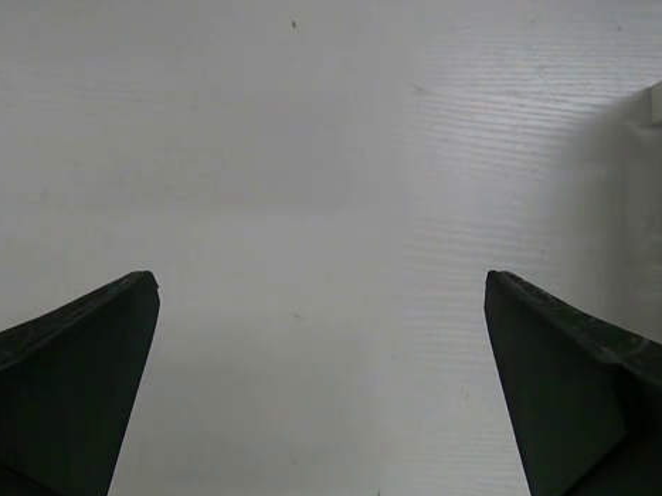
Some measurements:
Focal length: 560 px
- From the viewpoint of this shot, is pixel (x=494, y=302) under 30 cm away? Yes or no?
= yes
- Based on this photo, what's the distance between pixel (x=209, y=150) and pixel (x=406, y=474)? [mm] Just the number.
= 187
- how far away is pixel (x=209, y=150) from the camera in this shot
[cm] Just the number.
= 27.4
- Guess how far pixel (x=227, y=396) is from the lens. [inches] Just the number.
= 11.0
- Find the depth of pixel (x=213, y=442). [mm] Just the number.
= 279
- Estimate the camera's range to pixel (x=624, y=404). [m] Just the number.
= 0.078
